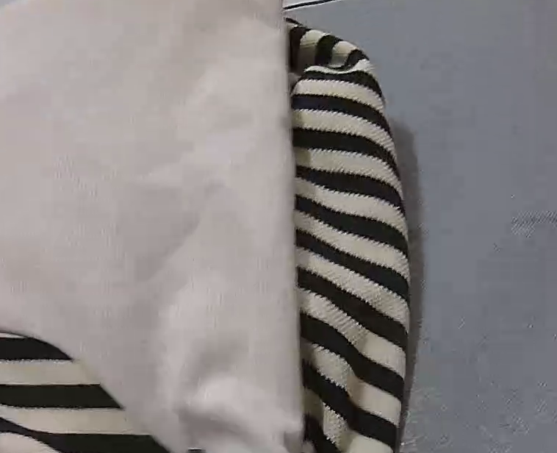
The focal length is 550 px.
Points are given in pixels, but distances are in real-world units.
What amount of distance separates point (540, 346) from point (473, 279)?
0.122 ft

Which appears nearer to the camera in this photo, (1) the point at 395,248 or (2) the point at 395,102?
(1) the point at 395,248

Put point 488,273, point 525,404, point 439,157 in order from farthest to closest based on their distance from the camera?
point 439,157 → point 488,273 → point 525,404

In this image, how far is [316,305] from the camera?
159mm

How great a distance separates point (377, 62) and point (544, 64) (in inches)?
3.59

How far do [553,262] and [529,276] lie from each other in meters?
0.01

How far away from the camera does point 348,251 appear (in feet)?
0.56

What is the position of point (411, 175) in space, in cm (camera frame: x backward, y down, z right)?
(-24.0, -2.4, 5.9)

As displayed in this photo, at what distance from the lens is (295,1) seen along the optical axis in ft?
1.16

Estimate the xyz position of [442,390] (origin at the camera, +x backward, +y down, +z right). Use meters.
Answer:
(-0.181, 0.056, 0.058)

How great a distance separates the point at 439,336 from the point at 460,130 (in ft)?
0.35

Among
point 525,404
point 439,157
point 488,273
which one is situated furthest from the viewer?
point 439,157

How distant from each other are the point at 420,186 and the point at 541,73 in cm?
10.3

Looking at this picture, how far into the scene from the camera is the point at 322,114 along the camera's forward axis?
19.1 cm

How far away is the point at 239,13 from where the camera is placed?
0.20 meters

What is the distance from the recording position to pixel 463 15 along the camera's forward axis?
301 mm

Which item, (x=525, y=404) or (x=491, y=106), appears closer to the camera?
(x=525, y=404)

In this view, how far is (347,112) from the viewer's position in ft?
0.63

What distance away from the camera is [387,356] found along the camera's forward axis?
0.531ft

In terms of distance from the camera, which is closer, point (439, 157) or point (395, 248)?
point (395, 248)

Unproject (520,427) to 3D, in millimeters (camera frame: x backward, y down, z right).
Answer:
(-165, 65, 84)

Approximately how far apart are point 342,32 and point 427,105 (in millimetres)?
85

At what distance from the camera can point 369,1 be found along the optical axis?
1.088 ft
